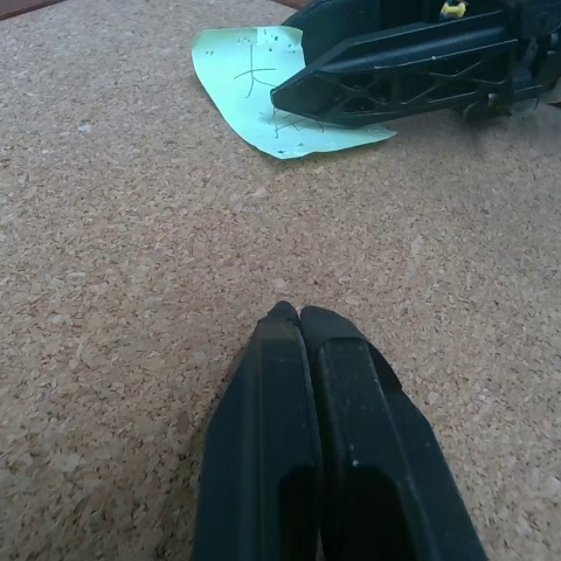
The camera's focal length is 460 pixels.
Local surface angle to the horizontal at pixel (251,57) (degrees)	29
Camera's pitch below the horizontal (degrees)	48
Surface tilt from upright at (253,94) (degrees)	81
